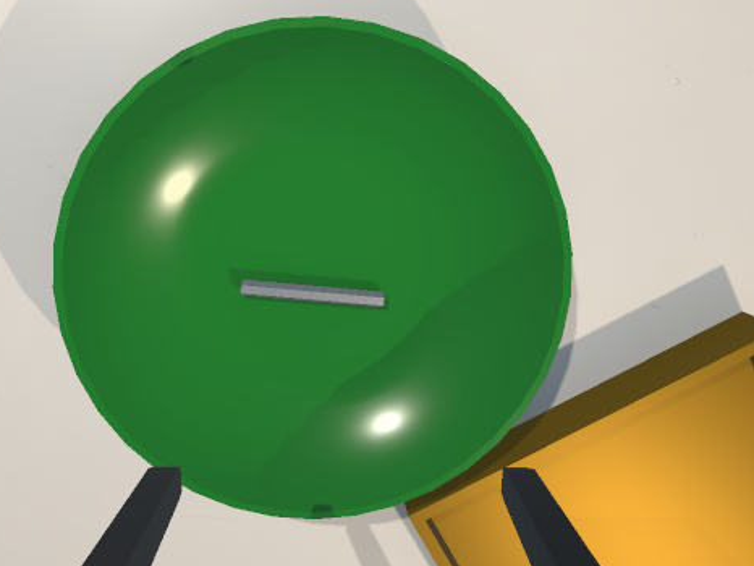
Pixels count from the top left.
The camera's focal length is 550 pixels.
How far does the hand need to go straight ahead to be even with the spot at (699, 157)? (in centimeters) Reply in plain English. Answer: The fingertips would draw level with the spot at (699, 157) after a forward move of 12.0 centimeters.
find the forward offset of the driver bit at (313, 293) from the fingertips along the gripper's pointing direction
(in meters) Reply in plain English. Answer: The remaining forward travel before the fingers are even with the driver bit at (313, 293) is 0.101 meters.
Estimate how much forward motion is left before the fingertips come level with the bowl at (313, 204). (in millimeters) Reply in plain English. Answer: In the gripper's forward direction, the gap from the tips to the bowl at (313, 204) measures 107 millimeters.
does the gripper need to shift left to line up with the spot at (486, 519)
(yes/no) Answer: no
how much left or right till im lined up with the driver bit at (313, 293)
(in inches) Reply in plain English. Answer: Laterally, the driver bit at (313, 293) lies away from the gripper tips by 0.4 inches left.
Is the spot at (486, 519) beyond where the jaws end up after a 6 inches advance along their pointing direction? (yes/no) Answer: no
